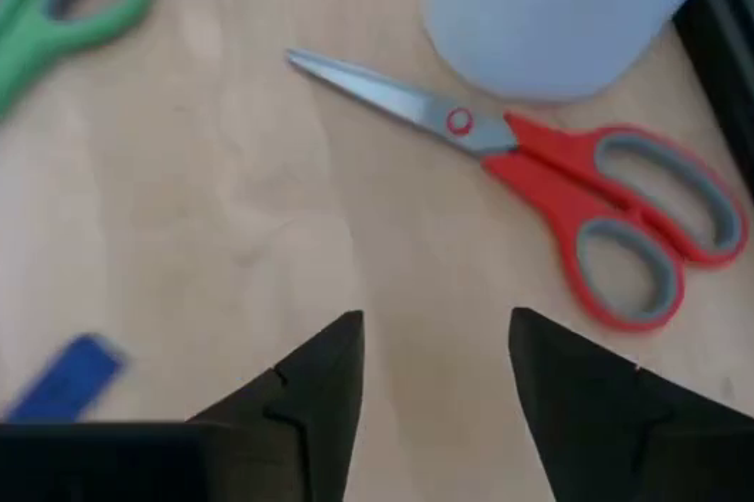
Operator: Does a push to the left in the image carry the thin iridescent blade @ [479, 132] away from or toward the green-handled scissors @ [14, 33]?
Robot: toward
Operator: To set a cup at the far right of the pair in the image, next to which object should it go, the green-handled scissors @ [14, 33] or the red scissors @ [545, 160]?
Robot: the red scissors
Operator: Suppose the red scissors @ [545, 160] and a cup placed at the exact middle of the image trade positions. Which way does the red scissors @ [545, 160] travel, right or left?
Robot: left
